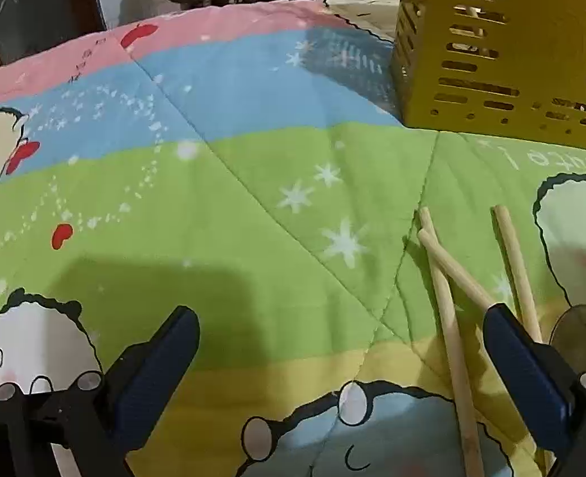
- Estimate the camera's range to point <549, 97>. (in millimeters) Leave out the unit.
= 147
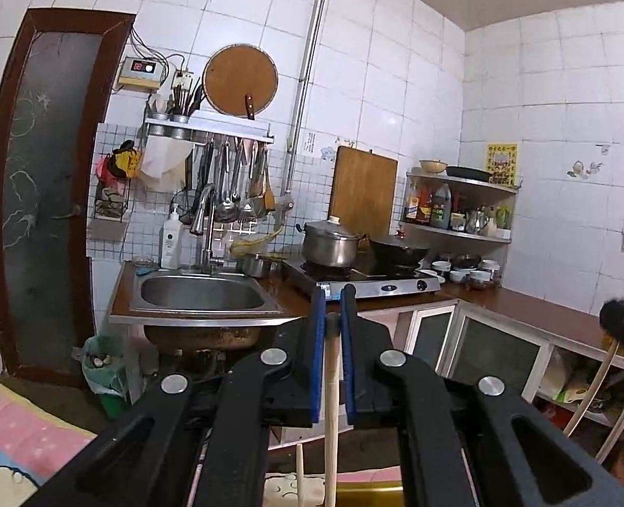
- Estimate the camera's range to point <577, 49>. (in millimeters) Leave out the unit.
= 1155
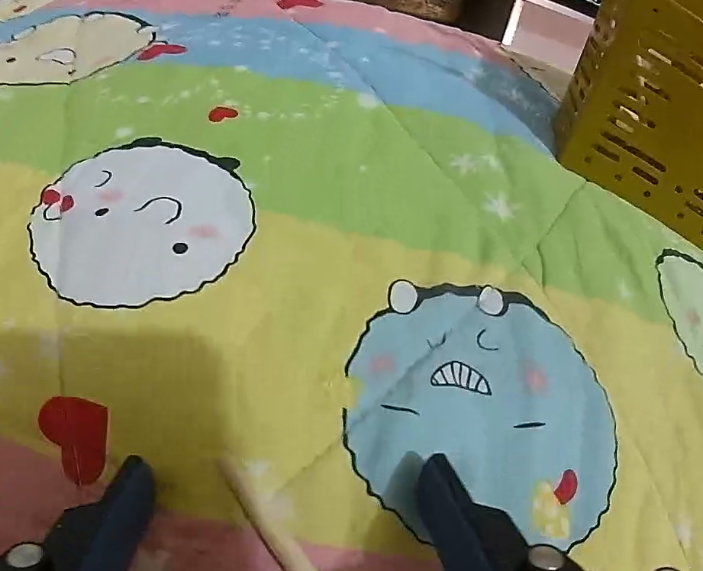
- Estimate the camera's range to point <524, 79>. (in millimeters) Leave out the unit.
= 332
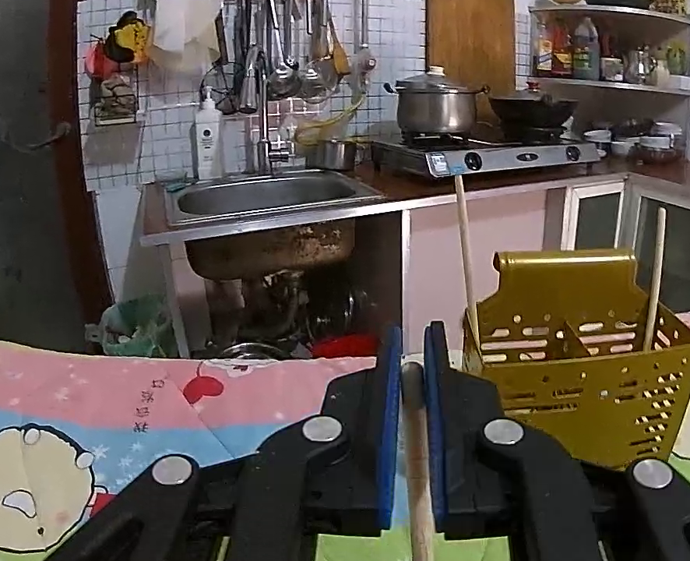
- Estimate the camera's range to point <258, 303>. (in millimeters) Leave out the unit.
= 1563
